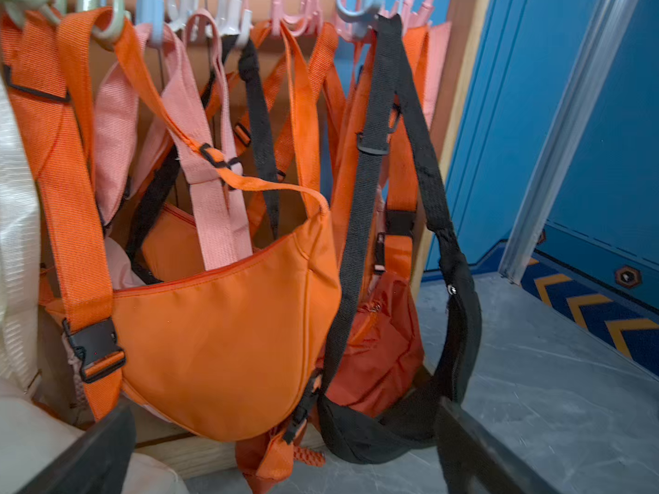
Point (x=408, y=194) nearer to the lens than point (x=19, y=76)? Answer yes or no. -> no
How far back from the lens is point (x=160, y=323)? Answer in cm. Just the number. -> 29.8
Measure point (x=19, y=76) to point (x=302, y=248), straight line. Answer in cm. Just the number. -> 25.8
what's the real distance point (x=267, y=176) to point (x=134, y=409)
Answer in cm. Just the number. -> 30.0
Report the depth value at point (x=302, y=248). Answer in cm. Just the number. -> 24.9
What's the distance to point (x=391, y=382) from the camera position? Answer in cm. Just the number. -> 45.4
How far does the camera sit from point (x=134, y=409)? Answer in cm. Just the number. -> 33.8
